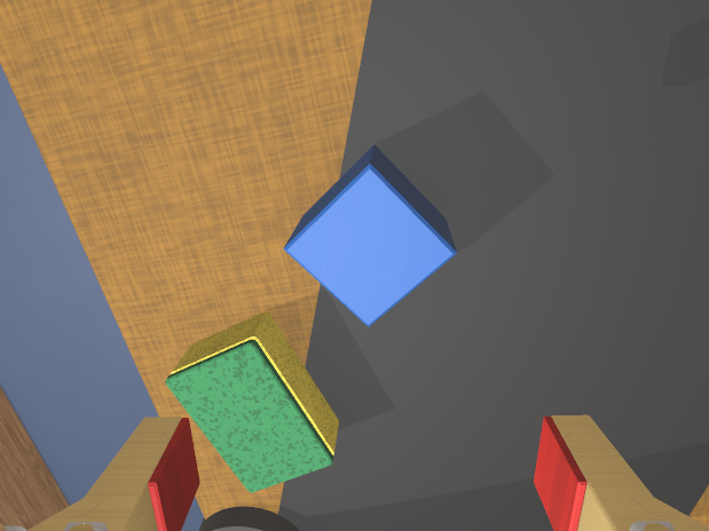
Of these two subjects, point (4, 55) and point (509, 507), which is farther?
point (509, 507)

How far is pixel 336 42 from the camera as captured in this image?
243 millimetres

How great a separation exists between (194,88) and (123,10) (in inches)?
1.90

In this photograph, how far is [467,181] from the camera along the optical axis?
10.41 inches

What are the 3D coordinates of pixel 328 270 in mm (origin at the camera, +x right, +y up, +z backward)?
(-12, -2, -228)

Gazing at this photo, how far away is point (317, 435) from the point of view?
0.292 metres

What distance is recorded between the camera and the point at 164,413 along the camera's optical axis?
34.1 cm

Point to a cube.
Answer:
(371, 237)

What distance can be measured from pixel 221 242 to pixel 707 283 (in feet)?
0.916

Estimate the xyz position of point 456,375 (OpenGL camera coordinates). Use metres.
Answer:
(0.065, -0.071, -0.312)

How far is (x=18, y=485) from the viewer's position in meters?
1.451

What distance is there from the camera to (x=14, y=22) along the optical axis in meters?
0.251

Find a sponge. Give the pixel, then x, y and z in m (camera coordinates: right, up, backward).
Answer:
(257,403), at (-0.056, -0.080, -0.282)

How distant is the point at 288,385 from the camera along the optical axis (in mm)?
285

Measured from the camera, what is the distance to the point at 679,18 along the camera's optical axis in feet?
0.750

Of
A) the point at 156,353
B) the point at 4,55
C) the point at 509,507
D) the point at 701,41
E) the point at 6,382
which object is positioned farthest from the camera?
the point at 6,382

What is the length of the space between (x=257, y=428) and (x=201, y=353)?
2.20 inches

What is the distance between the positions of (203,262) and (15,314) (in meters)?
1.360
